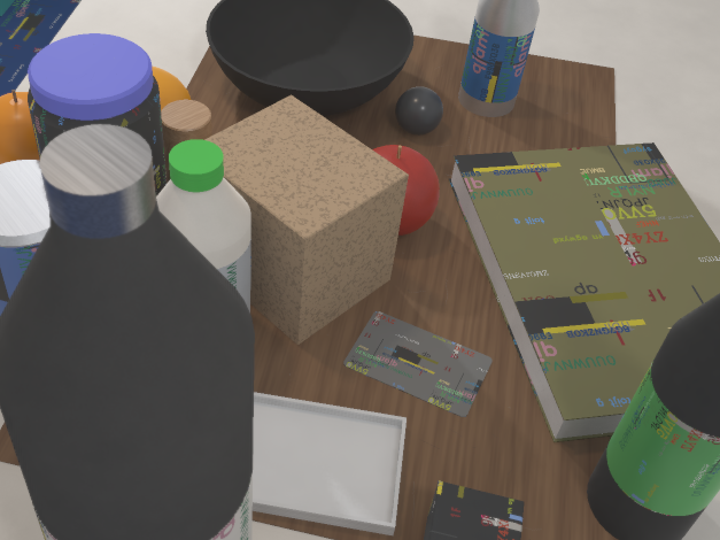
depth reading for point x=495, y=423 - 57.1 cm
camera depth of point x=46, y=292 - 25.7 cm
depth to the bottle at x=711, y=391 - 42.3 cm
nearer to lens (the ball at x=419, y=110 / point x=299, y=149) - point x=299, y=149
camera proximity point x=77, y=178 vs the book at x=591, y=271 - point x=77, y=178
